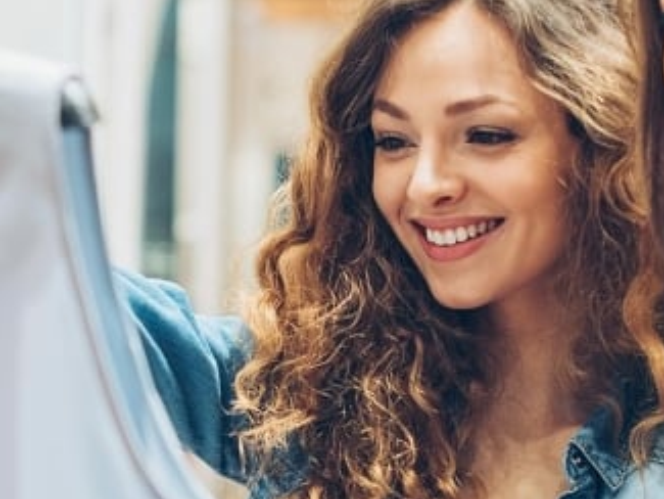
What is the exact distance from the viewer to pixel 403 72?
154cm

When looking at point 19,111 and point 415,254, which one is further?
point 415,254

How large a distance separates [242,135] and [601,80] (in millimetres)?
6002

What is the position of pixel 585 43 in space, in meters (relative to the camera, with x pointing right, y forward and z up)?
(0.21, 1.52, 0.17)

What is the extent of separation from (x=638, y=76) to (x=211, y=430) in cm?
51

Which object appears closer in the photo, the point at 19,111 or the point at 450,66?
the point at 19,111

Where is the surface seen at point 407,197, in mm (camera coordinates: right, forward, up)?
(61, 1493, 42)

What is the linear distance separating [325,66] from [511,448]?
0.37 metres

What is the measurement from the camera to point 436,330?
156 centimetres

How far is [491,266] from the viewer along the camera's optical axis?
1.49 m

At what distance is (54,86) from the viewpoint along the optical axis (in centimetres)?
82

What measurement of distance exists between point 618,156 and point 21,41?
0.77 m

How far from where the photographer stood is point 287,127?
24.6 ft

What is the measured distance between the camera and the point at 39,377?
2.77 ft

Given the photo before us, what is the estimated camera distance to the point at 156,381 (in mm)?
1499

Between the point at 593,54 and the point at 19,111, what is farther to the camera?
the point at 593,54

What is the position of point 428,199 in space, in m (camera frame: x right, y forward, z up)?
(0.08, 1.47, 0.04)

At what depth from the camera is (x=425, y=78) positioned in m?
1.52

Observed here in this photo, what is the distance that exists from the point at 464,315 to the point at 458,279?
0.37 feet

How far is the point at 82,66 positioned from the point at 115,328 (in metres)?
1.25

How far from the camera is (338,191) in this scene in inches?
62.9
